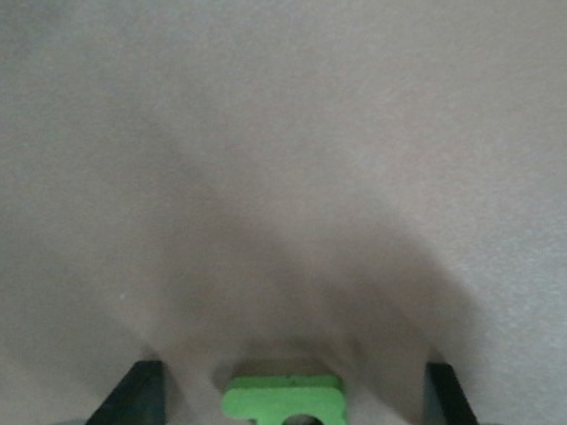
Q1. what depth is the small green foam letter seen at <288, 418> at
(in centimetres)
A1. 14.9

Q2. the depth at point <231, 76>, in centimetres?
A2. 13.8

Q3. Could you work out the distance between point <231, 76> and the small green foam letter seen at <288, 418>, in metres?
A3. 0.091

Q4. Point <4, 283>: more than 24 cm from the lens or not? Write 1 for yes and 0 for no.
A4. 0

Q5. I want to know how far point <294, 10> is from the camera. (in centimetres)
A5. 13.4

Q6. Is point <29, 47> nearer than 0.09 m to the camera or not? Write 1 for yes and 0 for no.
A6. 0

